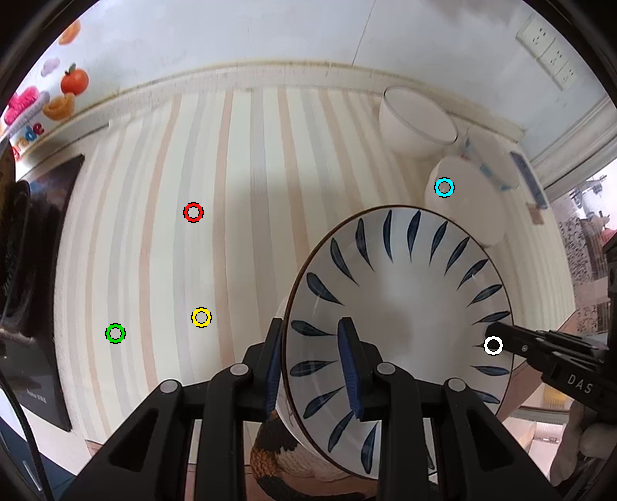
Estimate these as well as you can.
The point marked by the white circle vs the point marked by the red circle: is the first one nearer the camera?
Yes.
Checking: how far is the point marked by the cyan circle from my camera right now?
19.9 cm.
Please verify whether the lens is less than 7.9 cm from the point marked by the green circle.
No.
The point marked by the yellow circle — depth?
18.3 cm.
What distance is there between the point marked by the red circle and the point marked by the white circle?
29.1 cm.
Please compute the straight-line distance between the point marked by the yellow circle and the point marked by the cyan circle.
25.8 cm.
